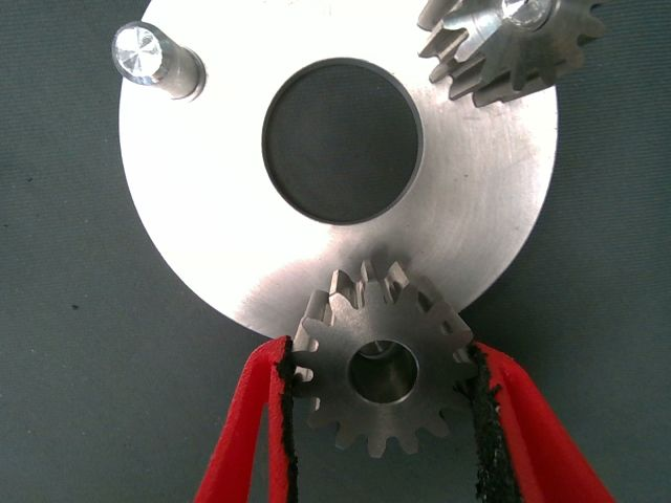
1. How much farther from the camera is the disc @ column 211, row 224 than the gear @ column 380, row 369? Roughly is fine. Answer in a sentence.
The distance from the camera to the disc @ column 211, row 224 exceeds that to the gear @ column 380, row 369 by 3 centimeters.
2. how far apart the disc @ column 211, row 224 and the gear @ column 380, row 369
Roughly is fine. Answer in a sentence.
The distance of the disc @ column 211, row 224 from the gear @ column 380, row 369 is about 7 centimeters.
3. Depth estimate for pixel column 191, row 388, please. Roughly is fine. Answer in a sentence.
The estimated depth of pixel column 191, row 388 from the camera is 15 centimeters.
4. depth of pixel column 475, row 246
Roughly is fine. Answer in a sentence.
Pixel column 475, row 246 lies at roughly 13 centimeters from the camera.
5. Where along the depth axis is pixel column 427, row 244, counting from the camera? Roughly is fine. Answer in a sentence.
Seen from the camera, pixel column 427, row 244 lies at a depth of 13 centimeters.
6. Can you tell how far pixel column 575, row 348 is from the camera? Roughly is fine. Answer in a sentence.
Along the camera's viewing axis, pixel column 575, row 348 is 15 centimeters out.
